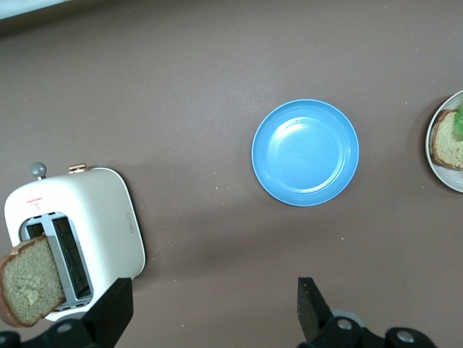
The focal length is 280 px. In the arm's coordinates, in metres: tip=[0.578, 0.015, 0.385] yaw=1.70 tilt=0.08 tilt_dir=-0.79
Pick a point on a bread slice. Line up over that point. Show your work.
Bread slice: at (31, 289)
Where the gripper would land: (240, 181)
Gap right in the image ≈ -0.281 m
Gap up in the image ≈ -0.115 m
Image right, in the arm's axes = (cos(yaw), sin(yaw)) = (cos(1.70), sin(1.70)) = (-0.129, 0.992)
Image up, in the arm's axes = (-sin(yaw), cos(yaw)) = (-0.992, -0.129)
Move = gap right × image right + gap up × image up = -0.281 × (-0.129, 0.992) + (-0.115) × (-0.992, -0.129) = (0.150, -0.264) m
Goal = tip + move = (0.578, 0.015) + (0.150, -0.264) = (0.728, -0.249) m
Distance to move = √(0.150² + (-0.264)²) = 0.304 m
Lined up before the move (within 0.02 m)? 0.304 ≥ 0.02, so no
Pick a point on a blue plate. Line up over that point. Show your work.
Blue plate: at (304, 152)
Where the gripper would land: (240, 181)
Gap right in the image ≈ 0.123 m
Gap up in the image ≈ 0.056 m
Image right, in the arm's axes = (cos(yaw), sin(yaw)) = (cos(1.70), sin(1.70)) = (-0.129, 0.992)
Image up, in the arm's axes = (-sin(yaw), cos(yaw)) = (-0.992, -0.129)
Move = gap right × image right + gap up × image up = 0.123 × (-0.129, 0.992) + 0.056 × (-0.992, -0.129) = (-0.071, 0.115) m
Goal = tip + move = (0.578, 0.015) + (-0.071, 0.115) = (0.507, 0.130) m
Distance to move = √((-0.071)² + 0.115²) = 0.135 m
Lined up before the move (within 0.02 m)? 0.135 ≥ 0.02, so no
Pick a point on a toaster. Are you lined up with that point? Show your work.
Toaster: at (81, 208)
Where the gripper would land: (240, 181)
Gap right in the image ≈ -0.229 m
Gap up in the image ≈ -0.013 m
Image right, in the arm's axes = (cos(yaw), sin(yaw)) = (cos(1.70), sin(1.70)) = (-0.129, 0.992)
Image up, in the arm's axes = (-sin(yaw), cos(yaw)) = (-0.992, -0.129)
Move = gap right × image right + gap up × image up = -0.229 × (-0.129, 0.992) + (-0.013) × (-0.992, -0.129) = (0.042, -0.225) m
Goal = tip + move = (0.578, 0.015) + (0.042, -0.225) = (0.620, -0.210) m
Distance to move = √(0.042² + (-0.225)²) = 0.229 m
Lined up (within 0.02 m)? 0.229 ≥ 0.02, so no
